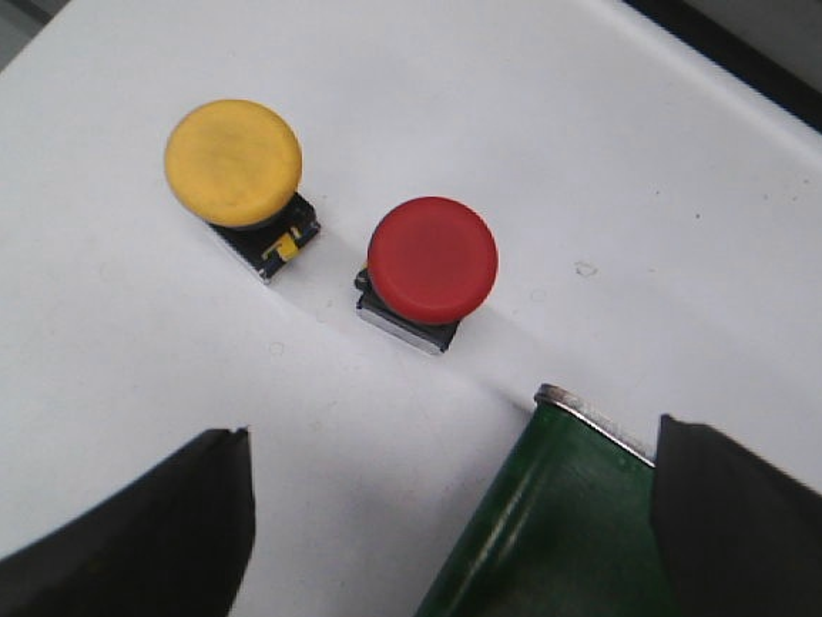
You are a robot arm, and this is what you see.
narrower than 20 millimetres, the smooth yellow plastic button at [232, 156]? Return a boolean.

false

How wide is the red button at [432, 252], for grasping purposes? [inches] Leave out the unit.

1.5

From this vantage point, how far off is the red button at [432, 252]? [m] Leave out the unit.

0.203

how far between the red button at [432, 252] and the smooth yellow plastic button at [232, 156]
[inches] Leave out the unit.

2.5

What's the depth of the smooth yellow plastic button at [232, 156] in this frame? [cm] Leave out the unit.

20.2

